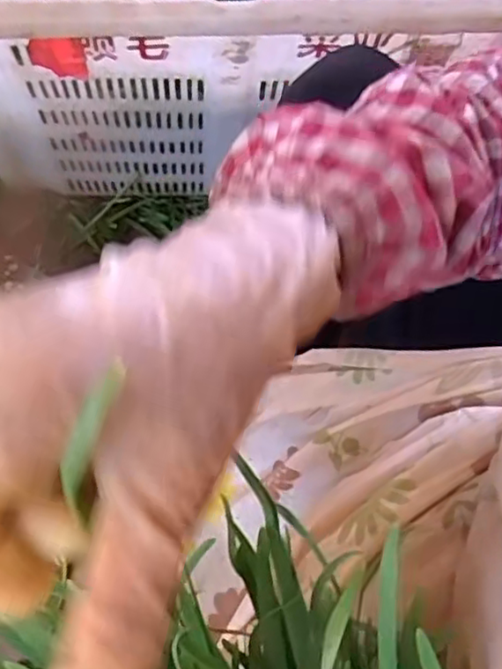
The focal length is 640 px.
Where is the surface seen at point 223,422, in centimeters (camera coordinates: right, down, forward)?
(-0.7, 2.2, 16.5)

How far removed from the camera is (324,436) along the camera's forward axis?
18.05 inches

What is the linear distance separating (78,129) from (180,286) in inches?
22.21

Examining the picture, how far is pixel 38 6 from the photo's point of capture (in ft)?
1.60

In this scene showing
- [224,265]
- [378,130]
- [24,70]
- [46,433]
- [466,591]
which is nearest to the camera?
[46,433]

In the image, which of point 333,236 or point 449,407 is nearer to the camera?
point 333,236

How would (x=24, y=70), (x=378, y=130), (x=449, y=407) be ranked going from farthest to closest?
(x=24, y=70) > (x=449, y=407) > (x=378, y=130)

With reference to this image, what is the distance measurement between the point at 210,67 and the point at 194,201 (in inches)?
10.29

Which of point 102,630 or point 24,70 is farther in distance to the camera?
point 24,70

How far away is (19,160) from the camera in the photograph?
0.73 metres

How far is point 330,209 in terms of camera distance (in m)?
0.20

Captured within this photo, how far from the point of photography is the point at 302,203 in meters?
0.20

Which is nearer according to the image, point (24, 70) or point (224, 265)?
point (224, 265)

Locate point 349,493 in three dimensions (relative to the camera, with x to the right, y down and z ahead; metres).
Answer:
(0.060, 0.098, 0.409)

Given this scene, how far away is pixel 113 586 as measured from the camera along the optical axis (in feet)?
0.49

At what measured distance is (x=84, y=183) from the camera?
780 mm

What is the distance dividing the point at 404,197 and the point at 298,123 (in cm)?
4.9

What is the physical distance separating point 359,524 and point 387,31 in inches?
15.66

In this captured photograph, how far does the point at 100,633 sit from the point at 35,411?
0.173 feet

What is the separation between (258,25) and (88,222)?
1.305 feet

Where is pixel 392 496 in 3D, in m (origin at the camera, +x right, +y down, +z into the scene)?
(0.078, 0.089, 0.367)

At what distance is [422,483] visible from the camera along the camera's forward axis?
1.196 ft

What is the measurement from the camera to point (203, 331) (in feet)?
0.53
